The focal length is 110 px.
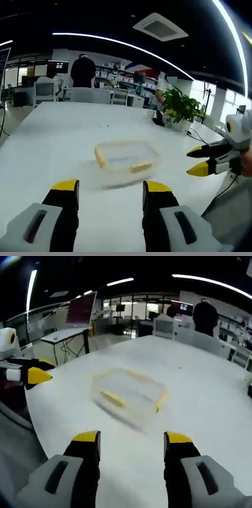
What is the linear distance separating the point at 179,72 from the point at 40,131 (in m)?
7.583

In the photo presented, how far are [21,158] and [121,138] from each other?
16.47 inches

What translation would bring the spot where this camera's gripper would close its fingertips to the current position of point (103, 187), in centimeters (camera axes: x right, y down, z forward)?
(-3.4, 9.6, 11.9)

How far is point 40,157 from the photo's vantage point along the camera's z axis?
0.838 ft

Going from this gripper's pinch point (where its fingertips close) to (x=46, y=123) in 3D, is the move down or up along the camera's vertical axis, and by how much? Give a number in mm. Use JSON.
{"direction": "up", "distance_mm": 74}

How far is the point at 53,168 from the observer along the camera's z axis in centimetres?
24.2

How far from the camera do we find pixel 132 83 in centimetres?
533.4

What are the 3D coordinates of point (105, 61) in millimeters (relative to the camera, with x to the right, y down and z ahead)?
(-998, -3437, 5129)

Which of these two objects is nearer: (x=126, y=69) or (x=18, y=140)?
(x=18, y=140)

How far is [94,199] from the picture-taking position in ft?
0.652

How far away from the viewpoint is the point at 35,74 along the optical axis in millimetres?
3740

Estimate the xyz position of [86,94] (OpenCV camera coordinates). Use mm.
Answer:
(-411, -334, 1087)

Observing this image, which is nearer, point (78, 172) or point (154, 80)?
point (78, 172)

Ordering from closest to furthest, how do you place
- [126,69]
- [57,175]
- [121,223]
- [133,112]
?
[121,223] → [57,175] → [133,112] → [126,69]

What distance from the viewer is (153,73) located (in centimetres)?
612.8

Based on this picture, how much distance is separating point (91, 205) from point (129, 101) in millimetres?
3514

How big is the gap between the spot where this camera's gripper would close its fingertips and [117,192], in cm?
15.6

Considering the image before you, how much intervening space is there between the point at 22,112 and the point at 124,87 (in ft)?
14.296

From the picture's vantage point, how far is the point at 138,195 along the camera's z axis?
239 millimetres

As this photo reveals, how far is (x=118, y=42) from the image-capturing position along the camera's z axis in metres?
3.495

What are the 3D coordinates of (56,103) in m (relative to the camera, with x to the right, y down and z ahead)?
(-0.629, -0.214, 0.868)

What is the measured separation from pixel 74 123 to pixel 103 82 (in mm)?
5355

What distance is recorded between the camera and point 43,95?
1.694 metres

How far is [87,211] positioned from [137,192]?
0.135 m

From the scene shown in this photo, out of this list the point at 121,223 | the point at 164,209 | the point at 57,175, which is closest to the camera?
the point at 164,209

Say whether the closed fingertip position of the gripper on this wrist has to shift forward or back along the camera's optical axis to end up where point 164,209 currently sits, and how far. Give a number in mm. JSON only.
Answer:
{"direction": "back", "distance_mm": 63}
